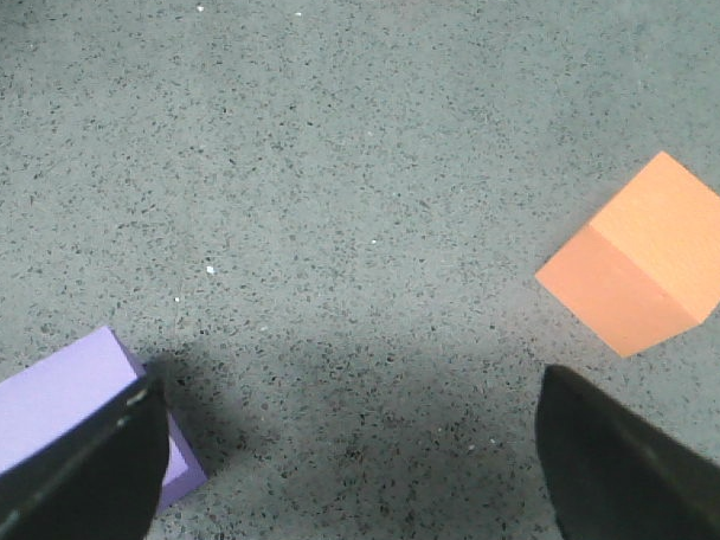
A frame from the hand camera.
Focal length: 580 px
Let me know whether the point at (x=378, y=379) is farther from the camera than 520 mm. no
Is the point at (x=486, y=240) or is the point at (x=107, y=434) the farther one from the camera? point at (x=486, y=240)
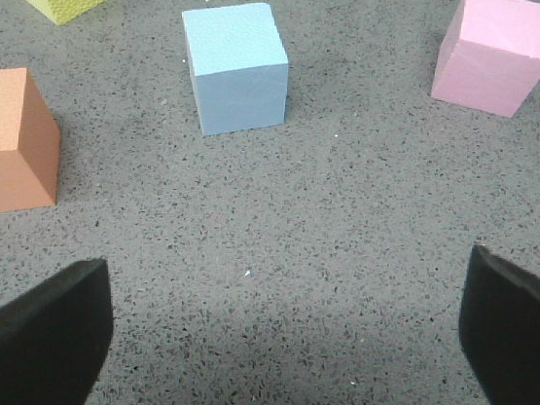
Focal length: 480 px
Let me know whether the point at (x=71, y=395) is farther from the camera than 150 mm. no
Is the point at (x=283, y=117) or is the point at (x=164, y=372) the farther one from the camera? point at (x=283, y=117)
